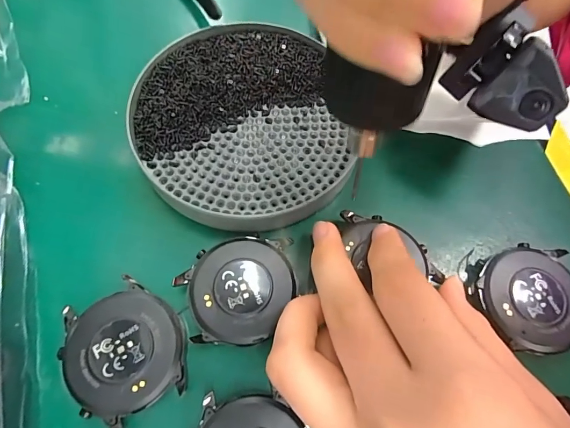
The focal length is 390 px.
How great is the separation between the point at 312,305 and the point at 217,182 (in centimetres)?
7.5

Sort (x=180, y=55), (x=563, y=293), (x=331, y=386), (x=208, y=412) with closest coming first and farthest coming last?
(x=331, y=386) → (x=208, y=412) → (x=563, y=293) → (x=180, y=55)

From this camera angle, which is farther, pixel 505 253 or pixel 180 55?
pixel 180 55

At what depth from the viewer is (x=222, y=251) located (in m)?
0.168

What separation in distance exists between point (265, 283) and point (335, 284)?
35mm

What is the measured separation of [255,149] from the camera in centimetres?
19.1

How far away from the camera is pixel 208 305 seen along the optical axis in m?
0.158

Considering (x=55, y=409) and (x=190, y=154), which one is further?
(x=190, y=154)

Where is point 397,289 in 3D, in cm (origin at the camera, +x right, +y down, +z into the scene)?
(3.7, 2.4, 12.7)

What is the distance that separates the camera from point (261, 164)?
0.189 meters

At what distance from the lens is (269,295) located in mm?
161

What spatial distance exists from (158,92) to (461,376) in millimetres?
177

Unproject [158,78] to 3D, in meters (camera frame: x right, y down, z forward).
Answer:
(-0.065, -0.069, 0.196)

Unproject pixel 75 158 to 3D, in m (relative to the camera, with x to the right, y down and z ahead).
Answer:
(-0.148, -0.040, 0.273)

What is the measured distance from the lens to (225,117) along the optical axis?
19.5 cm

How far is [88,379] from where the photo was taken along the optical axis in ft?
0.478

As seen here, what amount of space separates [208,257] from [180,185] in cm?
3.9

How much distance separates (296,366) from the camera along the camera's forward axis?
0.403 ft

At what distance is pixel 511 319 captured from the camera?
16.2 centimetres

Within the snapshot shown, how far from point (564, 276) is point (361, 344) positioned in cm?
11.2

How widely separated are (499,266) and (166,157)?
16.2 centimetres

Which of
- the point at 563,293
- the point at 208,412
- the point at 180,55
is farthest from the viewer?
the point at 180,55

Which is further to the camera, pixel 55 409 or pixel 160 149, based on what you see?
pixel 160 149
